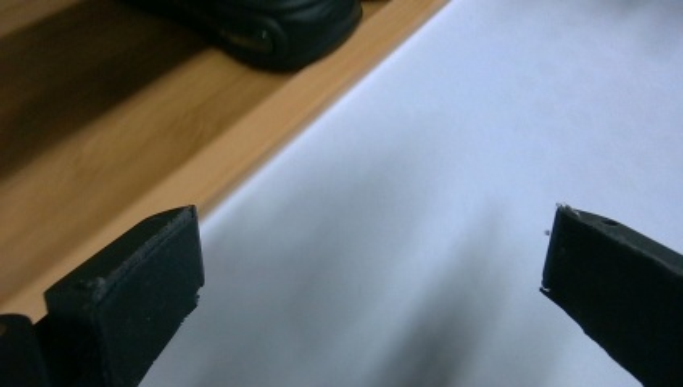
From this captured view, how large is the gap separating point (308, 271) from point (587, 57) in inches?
7.45

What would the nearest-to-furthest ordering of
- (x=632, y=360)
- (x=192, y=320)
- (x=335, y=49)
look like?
(x=632, y=360)
(x=192, y=320)
(x=335, y=49)

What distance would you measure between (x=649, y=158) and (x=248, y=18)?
0.638ft

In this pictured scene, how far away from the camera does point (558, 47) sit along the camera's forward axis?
194mm

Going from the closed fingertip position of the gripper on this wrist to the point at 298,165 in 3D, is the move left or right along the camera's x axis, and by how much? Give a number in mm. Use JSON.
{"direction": "left", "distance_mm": 29}

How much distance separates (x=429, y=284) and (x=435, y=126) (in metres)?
0.076

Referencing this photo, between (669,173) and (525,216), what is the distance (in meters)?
0.072

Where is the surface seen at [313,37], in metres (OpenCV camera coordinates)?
(-0.013, -0.074, 0.165)

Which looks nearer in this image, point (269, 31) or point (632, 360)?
point (632, 360)

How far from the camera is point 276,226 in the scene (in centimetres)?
14.2

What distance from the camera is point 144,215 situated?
13.4cm

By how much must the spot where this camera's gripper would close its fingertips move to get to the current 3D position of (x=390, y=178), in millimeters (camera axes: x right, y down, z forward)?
(12, -14, 40)

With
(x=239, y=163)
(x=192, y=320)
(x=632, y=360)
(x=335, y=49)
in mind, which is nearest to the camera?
(x=632, y=360)

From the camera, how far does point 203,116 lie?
0.164 metres

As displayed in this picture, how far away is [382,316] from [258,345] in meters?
0.045

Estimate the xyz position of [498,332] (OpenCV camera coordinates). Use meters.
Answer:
(0.056, 0.050, 0.124)

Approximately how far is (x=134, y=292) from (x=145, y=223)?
2.1 centimetres

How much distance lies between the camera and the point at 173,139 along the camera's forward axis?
6.22 inches

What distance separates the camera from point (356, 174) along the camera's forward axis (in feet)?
0.504

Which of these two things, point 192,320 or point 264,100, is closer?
point 192,320

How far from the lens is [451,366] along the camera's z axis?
11.9cm

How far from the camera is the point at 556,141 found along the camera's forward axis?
6.42 inches

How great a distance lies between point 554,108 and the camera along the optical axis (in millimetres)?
172

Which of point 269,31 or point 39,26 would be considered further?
point 39,26

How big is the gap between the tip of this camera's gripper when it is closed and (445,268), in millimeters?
43

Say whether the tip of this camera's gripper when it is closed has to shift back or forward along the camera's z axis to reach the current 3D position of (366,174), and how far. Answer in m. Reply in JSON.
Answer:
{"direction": "forward", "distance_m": 0.040}

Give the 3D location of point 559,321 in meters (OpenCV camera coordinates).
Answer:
(0.079, 0.046, 0.126)
